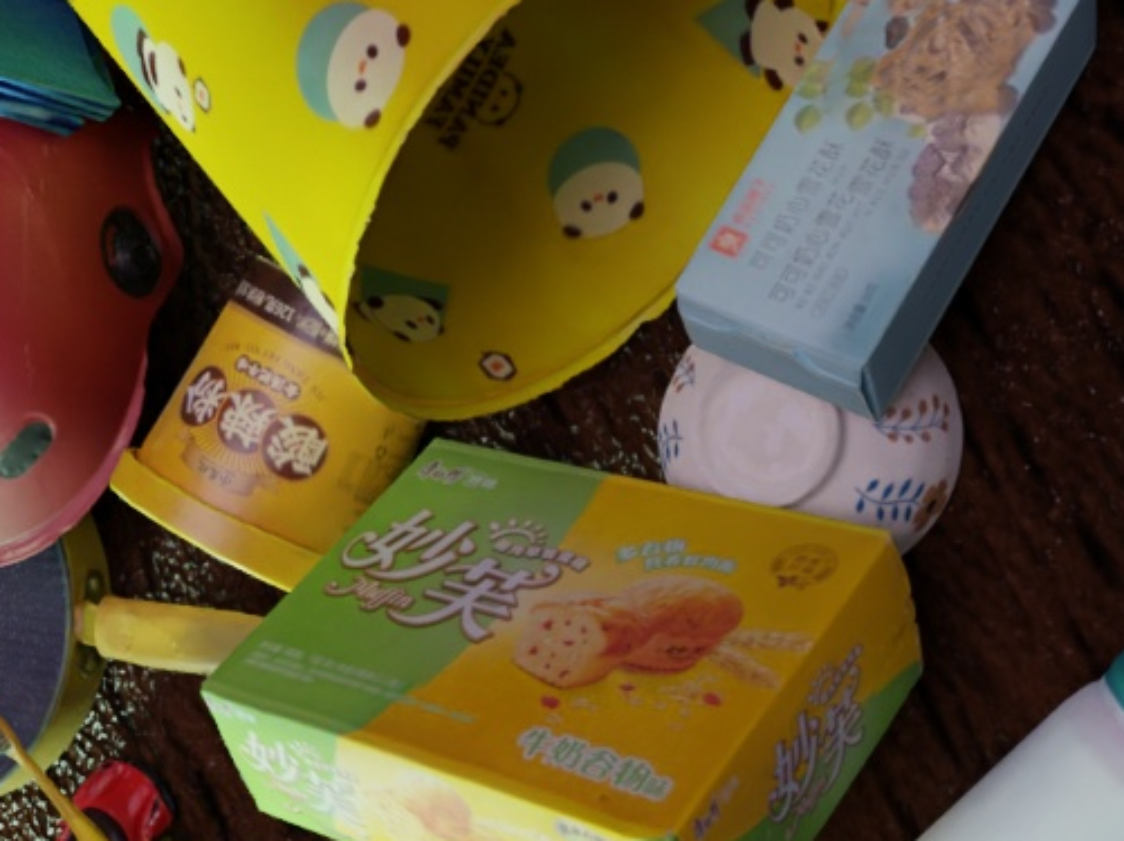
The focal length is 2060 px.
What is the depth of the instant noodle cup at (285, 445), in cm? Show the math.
Opposite edges: (304, 297), (156, 524)
Physical size ≈ 11.3 cm
Size in pixels = √((304 − 156)² + (524 − 297)²) = 271 px
Depth = focal length × physical size ÷ size in pixels = 2060 × 11.3 ÷ 271 = 85.9 cm
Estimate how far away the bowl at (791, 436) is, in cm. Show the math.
Opposite edges: (670, 381), (962, 463)
Physical size ≈ 11.3 cm
Size in pixels = √((962 − 670)² + (463 − 381)²) = 303 px
Depth = focal length × physical size ÷ size in pixels = 2060 × 11.3 ÷ 303 = 76.8 cm
